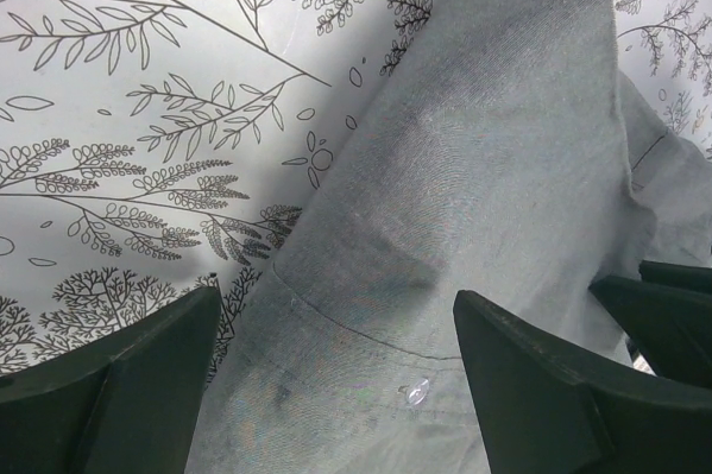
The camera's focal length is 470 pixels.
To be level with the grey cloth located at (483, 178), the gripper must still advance 1.4 inches.
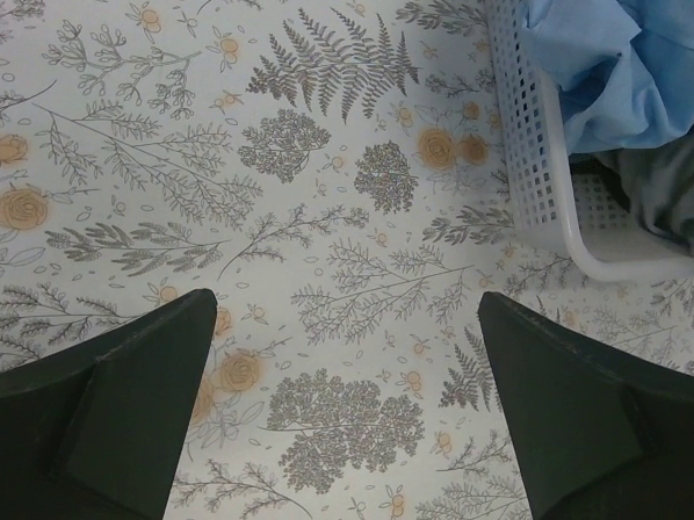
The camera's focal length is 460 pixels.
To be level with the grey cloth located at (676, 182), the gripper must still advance 6.2 inches.
